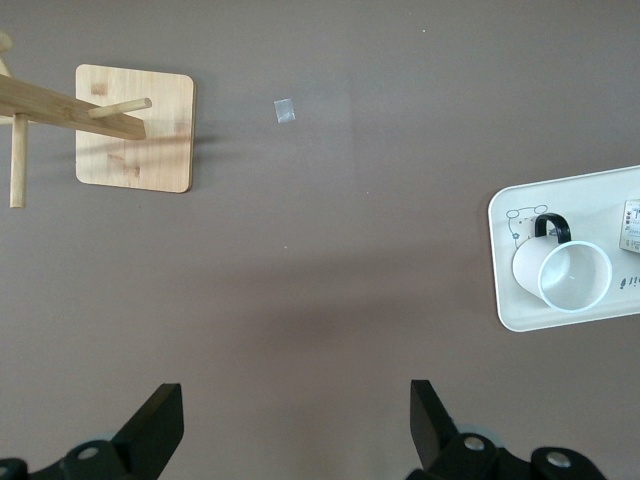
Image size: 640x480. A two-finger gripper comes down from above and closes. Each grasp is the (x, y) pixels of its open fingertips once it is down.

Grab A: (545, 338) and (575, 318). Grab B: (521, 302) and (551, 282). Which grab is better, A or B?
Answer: B

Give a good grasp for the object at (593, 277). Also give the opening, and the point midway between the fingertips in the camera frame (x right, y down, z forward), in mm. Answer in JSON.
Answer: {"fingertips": [[532, 235], [556, 266]], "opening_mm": 56, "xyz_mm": [294, 9, 513]}

